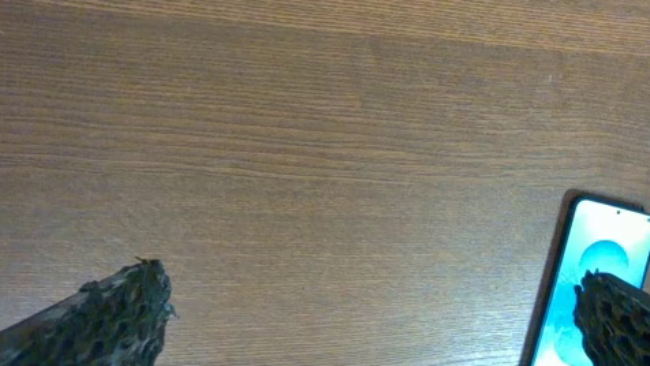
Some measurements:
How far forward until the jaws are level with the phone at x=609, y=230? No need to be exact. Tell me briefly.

The phone at x=609, y=230: 21 cm.

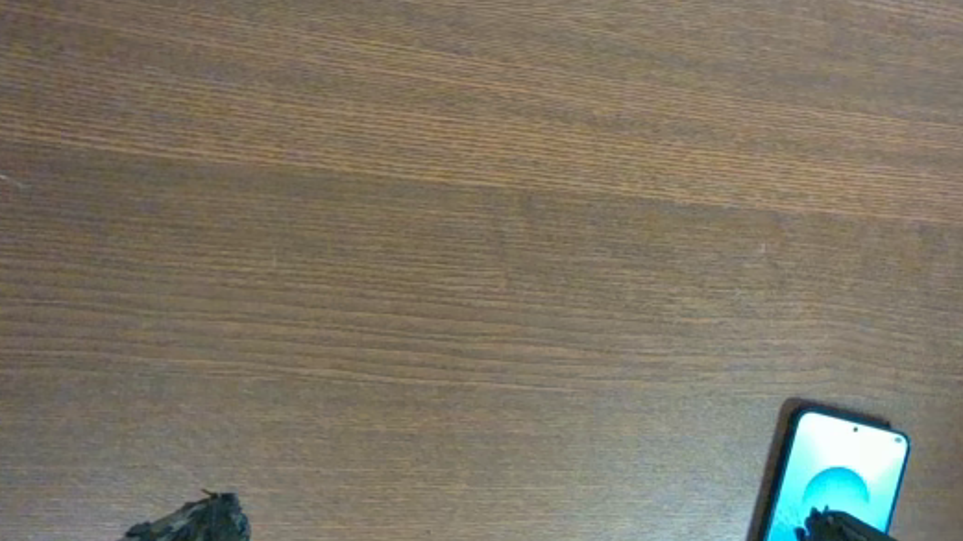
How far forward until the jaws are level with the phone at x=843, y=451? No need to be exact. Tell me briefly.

The phone at x=843, y=451: 21 cm.

